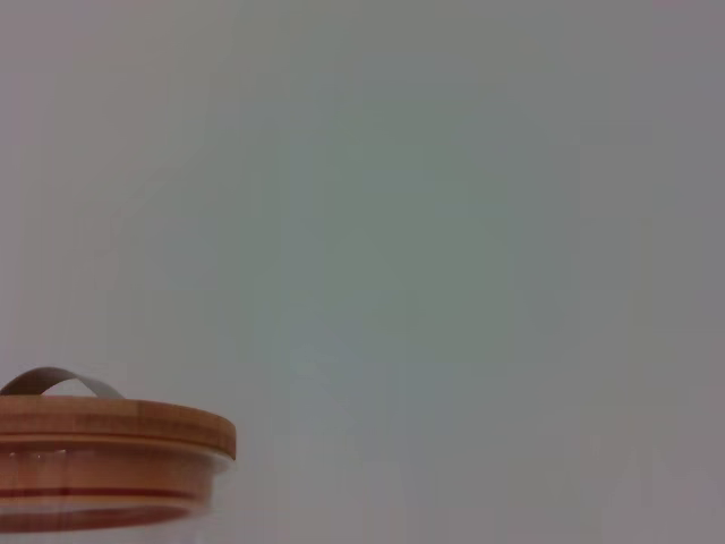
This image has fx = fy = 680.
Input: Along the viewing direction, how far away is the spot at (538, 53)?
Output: I'd estimate 40.2 centimeters.
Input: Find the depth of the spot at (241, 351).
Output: About 38.3 centimeters from the camera.
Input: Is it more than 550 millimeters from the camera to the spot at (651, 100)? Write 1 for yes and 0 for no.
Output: 0
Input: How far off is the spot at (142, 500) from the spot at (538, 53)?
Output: The distance is about 31.5 centimeters.
